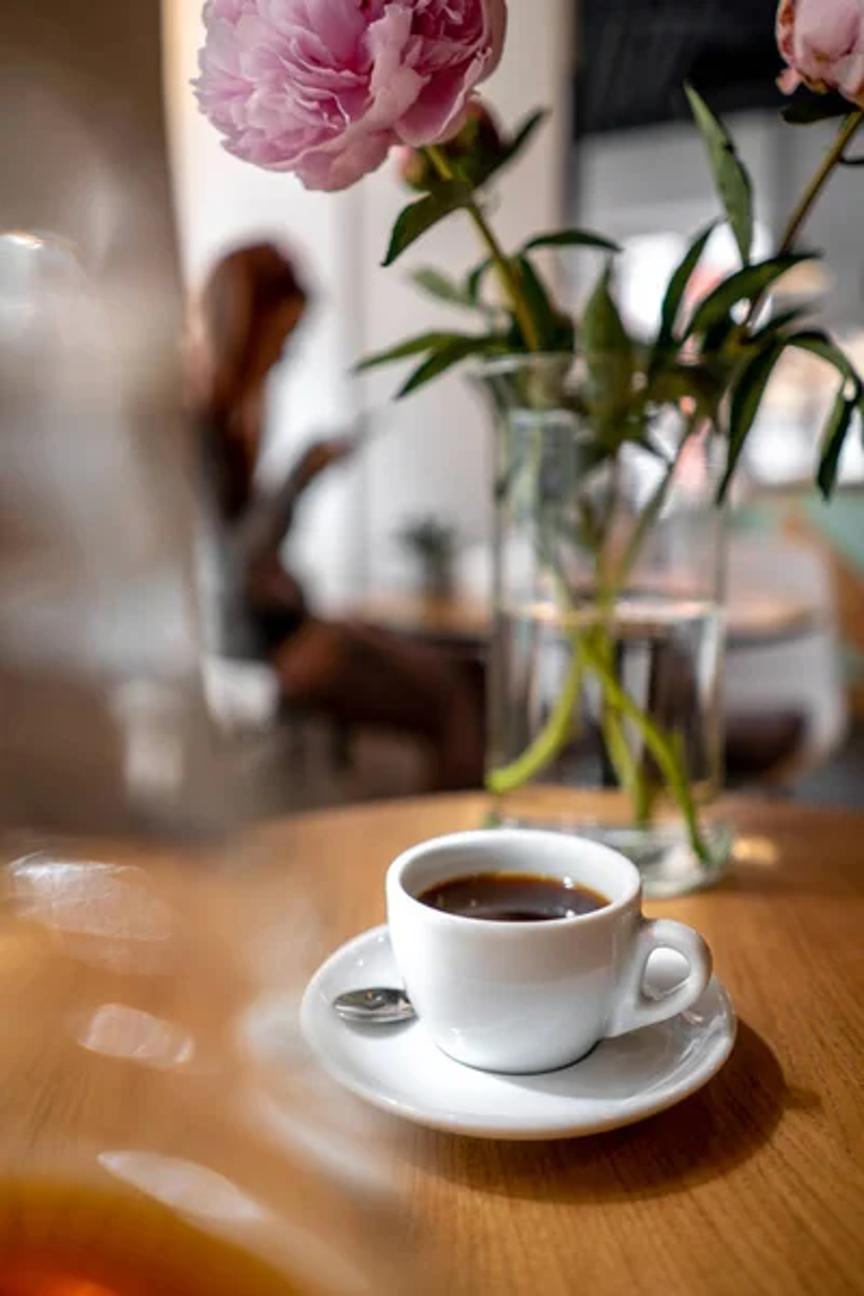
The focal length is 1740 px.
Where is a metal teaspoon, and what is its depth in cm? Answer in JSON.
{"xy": [374, 1007], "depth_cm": 60.0}
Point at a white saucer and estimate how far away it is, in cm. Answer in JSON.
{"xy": [513, 1100], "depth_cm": 55.5}
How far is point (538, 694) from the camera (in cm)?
78.4
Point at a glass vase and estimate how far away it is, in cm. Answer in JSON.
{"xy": [608, 625], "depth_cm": 76.5}
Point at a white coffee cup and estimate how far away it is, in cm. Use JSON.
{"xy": [530, 960], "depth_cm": 55.4}
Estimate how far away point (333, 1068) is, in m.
0.564
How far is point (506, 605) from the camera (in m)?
0.804
